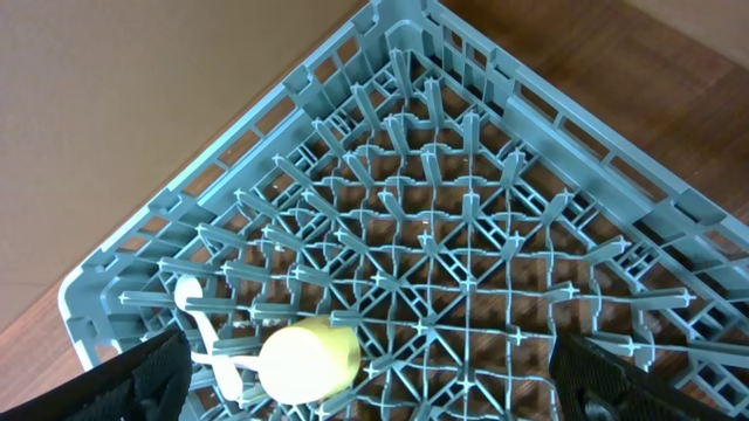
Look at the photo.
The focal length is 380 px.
**Which way is the yellow cup at [307, 361], left or right of the gripper jaws?**
Compared with the jaws, the yellow cup at [307, 361] is off to the left.

**What's the sideways correction so the jaws line up with the dishwasher rack at [468, 235]?**
In the left-right direction, the dishwasher rack at [468, 235] is displaced from the claw by 9.7 centimeters to the right.

**what's the forward distance to the dishwasher rack at [468, 235] from the fingertips along the gripper's axis**
The forward offset of the dishwasher rack at [468, 235] from the gripper's fingertips along the gripper's axis is 26.9 centimeters.

